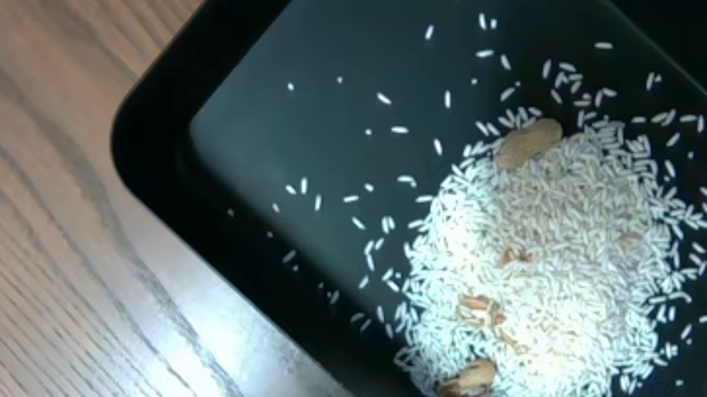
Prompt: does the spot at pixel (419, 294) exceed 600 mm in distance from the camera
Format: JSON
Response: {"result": false}

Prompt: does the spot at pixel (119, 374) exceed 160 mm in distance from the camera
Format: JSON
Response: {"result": true}

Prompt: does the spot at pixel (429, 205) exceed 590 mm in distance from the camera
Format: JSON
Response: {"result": false}

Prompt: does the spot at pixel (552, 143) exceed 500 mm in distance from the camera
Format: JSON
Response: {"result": false}

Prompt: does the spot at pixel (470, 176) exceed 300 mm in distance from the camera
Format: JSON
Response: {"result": false}

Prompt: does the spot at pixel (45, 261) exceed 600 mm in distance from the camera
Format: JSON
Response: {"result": false}

